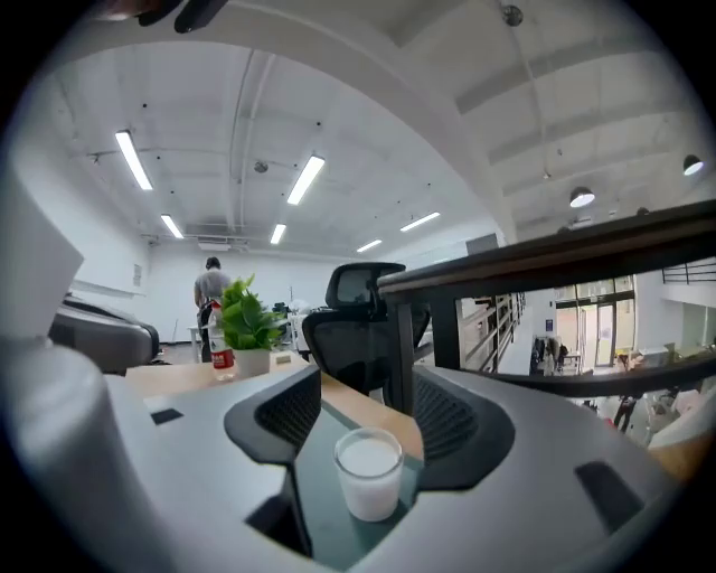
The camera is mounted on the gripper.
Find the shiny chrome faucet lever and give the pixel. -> The camera can't see the shiny chrome faucet lever from here.
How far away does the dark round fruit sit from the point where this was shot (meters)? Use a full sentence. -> There isn't a dark round fruit in this view.
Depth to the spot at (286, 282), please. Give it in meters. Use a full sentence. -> Seen from the camera, the spot at (286, 282) lies at a depth of 5.76 m.
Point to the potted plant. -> (248, 319)
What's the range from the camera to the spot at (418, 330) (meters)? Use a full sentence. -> The camera is separated from the spot at (418, 330) by 0.72 m.
